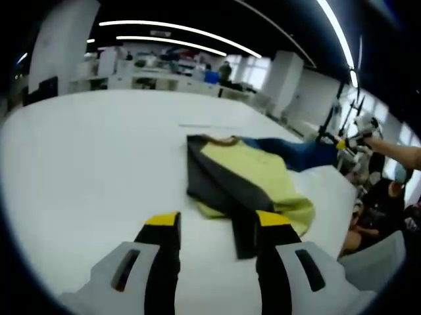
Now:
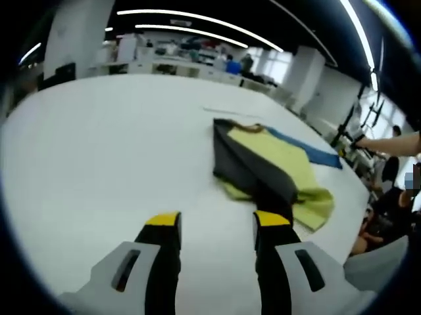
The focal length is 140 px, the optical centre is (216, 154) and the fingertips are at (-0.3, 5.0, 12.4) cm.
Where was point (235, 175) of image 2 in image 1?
[208, 193]
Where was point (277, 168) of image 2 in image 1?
[251, 182]
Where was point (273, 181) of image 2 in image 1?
[246, 197]
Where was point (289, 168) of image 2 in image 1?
[264, 180]
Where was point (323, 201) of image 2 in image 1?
[303, 210]
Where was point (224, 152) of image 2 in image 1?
[197, 170]
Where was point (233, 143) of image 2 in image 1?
[205, 160]
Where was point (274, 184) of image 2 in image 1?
[247, 200]
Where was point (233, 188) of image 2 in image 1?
[207, 207]
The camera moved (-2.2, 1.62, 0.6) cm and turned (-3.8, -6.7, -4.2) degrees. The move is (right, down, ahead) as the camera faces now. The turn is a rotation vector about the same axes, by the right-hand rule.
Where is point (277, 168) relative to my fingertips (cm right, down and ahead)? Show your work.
Match in image 1: (251, 182)
Lens distortion: too large to triangulate
Estimated depth ≈ 22.7 cm
Right of the camera ≈ 10.8 cm
Down from the camera ≈ 2.4 cm
Offset = (right, down, depth) − fingertips = (10.8, 2.4, 22.7) − (-0.3, 5.0, 12.4) = (11.1, -2.6, 10.3) cm
Between the fingers? no
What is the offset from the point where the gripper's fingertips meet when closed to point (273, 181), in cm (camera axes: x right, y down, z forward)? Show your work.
Match in image 1: (246, 197)
Lens distortion: too large to triangulate
Estimated depth ≈ 20.3 cm
Right of the camera ≈ 8.9 cm
Down from the camera ≈ 4.2 cm
Offset = (right, down, depth) − fingertips = (8.9, 4.2, 20.3) − (-0.3, 5.0, 12.4) = (9.2, -0.8, 7.9) cm
Between the fingers? no
